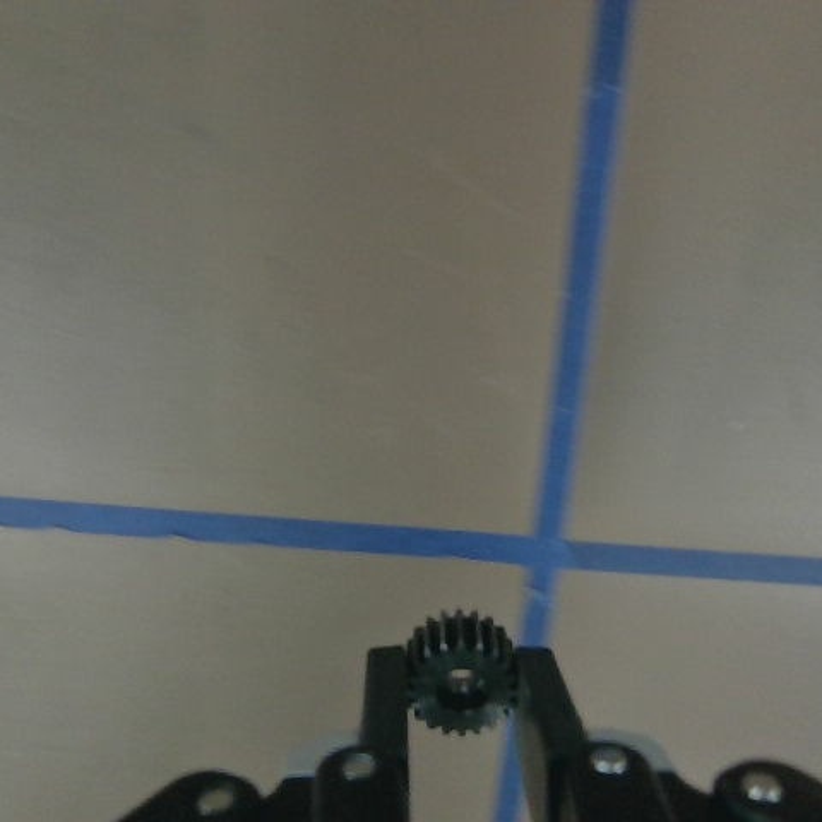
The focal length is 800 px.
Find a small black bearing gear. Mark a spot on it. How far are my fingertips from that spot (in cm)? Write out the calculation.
Where the fingertips would meet: pixel (459, 697), depth ~ 16.0 cm
Small black bearing gear: pixel (459, 655), depth ~ 14.6 cm
Forward = object depth - fingertip depth = 14.6 - 16.0 = -1.4 cm
Right of the fingertips ~ -0.1 cm
Down from the fingertips ~ -1.3 cm
Total distance = sqrt(forward**2 + right**2 + down**2) = sqrt((-1.4)**2 + (-0.1)**2 + (-1.3)**2) = 1.9 cm
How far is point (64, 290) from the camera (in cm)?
22.4
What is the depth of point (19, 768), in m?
0.270
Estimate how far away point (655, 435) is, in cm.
24.6
